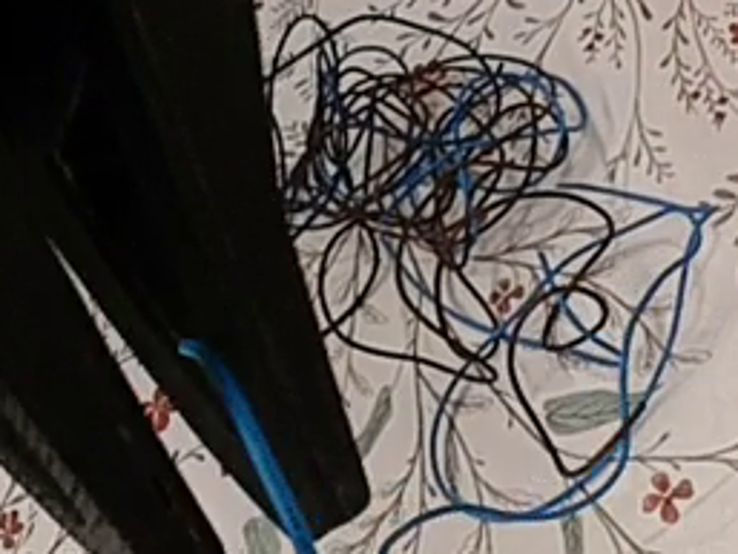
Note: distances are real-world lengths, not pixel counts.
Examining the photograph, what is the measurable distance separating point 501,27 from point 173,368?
0.29 meters

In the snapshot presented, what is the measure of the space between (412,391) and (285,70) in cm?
17.6

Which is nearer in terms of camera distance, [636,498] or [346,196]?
[636,498]

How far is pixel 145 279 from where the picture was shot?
4.66 inches

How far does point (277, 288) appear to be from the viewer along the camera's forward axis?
9.5cm

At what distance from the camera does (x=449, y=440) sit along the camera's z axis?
29.5cm

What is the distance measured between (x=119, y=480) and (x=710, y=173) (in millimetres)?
257

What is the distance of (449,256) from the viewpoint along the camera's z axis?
1.082 feet

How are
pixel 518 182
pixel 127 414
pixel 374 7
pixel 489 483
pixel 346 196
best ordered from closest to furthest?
pixel 127 414, pixel 489 483, pixel 518 182, pixel 346 196, pixel 374 7

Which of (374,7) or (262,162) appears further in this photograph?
(374,7)

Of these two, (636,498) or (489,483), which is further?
(489,483)

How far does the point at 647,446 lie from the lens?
0.872 feet

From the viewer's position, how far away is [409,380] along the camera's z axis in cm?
31.3

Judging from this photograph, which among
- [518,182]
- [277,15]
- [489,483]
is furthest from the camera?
[277,15]

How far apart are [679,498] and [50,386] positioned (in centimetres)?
21.1

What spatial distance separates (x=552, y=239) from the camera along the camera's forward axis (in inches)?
12.40

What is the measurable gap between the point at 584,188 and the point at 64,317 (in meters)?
0.26

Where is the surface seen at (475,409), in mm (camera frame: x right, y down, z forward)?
(32, 40, 296)

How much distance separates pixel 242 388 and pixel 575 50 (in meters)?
0.29

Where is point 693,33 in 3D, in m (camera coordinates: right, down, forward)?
(0.118, -0.085, 0.332)

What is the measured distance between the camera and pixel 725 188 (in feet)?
0.97

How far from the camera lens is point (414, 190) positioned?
351 mm

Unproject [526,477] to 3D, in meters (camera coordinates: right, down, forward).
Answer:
(0.045, 0.058, 0.277)
